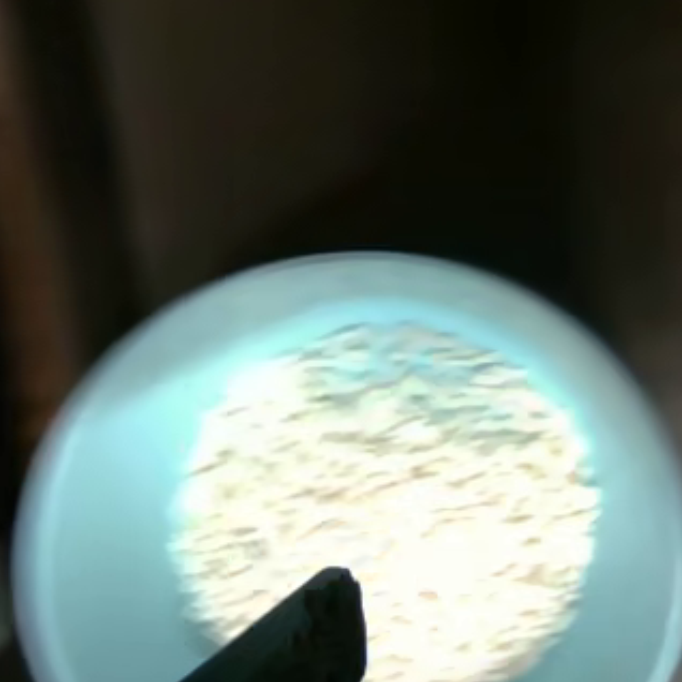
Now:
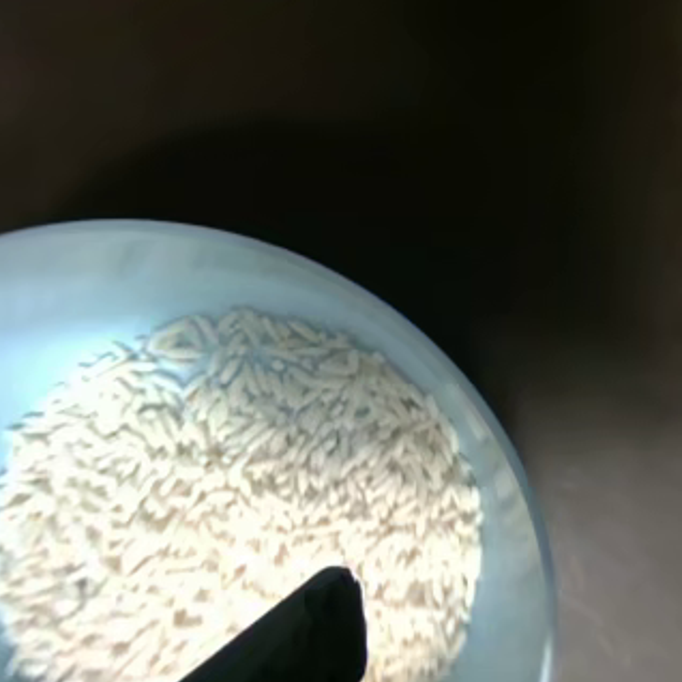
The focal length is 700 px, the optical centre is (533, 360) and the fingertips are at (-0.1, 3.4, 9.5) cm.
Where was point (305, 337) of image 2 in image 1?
[462, 351]
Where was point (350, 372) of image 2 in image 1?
[498, 383]
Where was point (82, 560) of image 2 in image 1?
[255, 525]
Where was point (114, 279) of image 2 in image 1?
[305, 299]
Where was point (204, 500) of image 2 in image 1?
[367, 481]
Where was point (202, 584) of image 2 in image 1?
[360, 552]
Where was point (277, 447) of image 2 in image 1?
[432, 441]
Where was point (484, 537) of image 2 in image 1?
[598, 530]
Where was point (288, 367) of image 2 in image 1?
[446, 375]
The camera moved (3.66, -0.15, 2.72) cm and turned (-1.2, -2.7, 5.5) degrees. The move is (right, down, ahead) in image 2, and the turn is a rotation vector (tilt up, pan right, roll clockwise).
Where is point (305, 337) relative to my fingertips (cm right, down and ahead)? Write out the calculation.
Same point in image 1: (462, 351)
Lens distortion: small
Without the rotation = (462, 351) rotated by (1.2, 2.7, -5.5) degrees = (494, 342)
Shift in x = 494 − 305 = 189 px
Pixels from centre = 494 − 533 = -39 px
Depth = (focal length × move right − pixels from centre × move ahead) / shift = (700 × 3.66 − (-39) × 2.72) / 189 = (2562 − (-106.08)) / 189 = 2668.08 / 189 = 14.1 cm
Right of the camera = (x − centre x) × depth / focal length = (305 − 533) × 14.1 / 700 = -4.6 cm
Down from the camera = (y − centre y) × depth / focal length = (337 − 360) × 14.1 / 700 = -0.5 cm
From the fingertips = (right, down, depth) − fingertips = (-4.6, -0.5, 14.1) − (-0.1, 3.4, 9.5) = (-4.5, -3.9, 4.6) cm
Between the fingers? no
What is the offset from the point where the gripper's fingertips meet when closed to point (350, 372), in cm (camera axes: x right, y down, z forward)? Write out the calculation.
Same point in image 1: (498, 383)
Lens distortion: small
Without the rotation = (498, 383) rotated by (1.2, 2.7, -5.5) degrees = (533, 370)
Shift in x = 533 − 350 = 183 px
Pixels from centre = 533 − 533 = 0 px
Depth = (focal length × move right − pixels from centre × move ahead) / shift = (700 × 3.66 − 0 × 2.72) / 183 = (2562 − 0) / 183 = 2562 / 183 = 14.0 cm
Right of the camera = (x − centre x) × depth / focal length = (350 − 533) × 14.0 / 700 = -3.7 cm
Down from the camera = (y − centre y) × depth / focal length = (372 − 360) × 14.0 / 700 = 0.2 cm
From the fingertips = (right, down, depth) − fingertips = (-3.7, 0.2, 14.0) − (-0.1, 3.4, 9.5) = (-3.6, -3.2, 4.5) cm
Between the fingers? no
